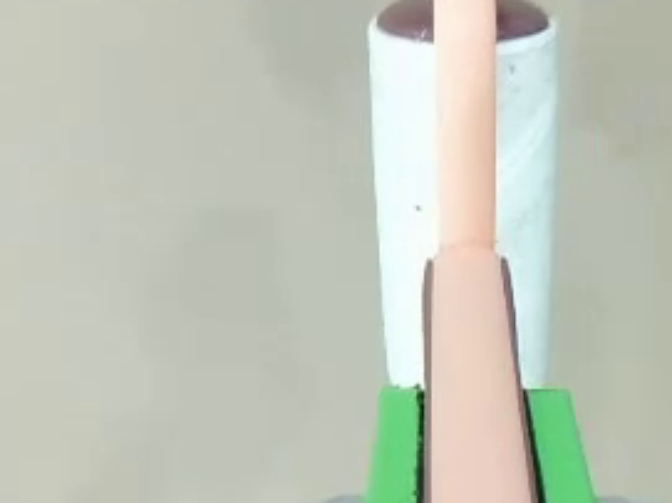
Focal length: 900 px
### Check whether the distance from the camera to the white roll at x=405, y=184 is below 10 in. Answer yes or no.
Yes.

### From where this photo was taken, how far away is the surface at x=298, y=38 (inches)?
~15.0 in.

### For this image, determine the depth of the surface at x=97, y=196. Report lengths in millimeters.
~419 mm.

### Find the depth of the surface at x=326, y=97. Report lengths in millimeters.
~385 mm.

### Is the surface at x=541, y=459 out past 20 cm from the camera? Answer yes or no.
No.

